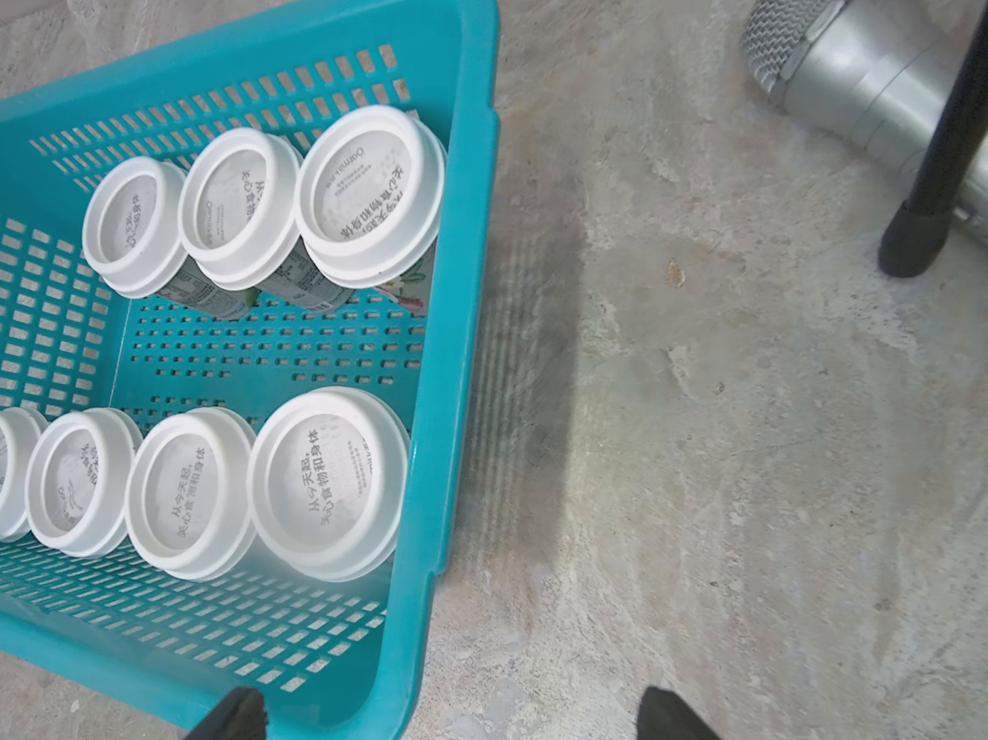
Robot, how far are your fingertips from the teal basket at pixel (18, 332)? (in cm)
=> Approximately 39.1 cm.
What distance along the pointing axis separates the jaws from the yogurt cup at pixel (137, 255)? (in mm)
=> 207 mm.
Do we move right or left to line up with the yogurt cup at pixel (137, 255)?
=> Pretty sure it's left.
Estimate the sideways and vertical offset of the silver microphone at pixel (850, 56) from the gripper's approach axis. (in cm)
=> It's 14.7 cm right and 11.9 cm up.
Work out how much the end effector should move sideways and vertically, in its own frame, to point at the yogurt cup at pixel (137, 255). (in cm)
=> Shift 16.6 cm left and 4.5 cm up.
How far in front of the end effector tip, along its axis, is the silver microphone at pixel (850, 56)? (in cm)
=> Close to 16.2 cm.
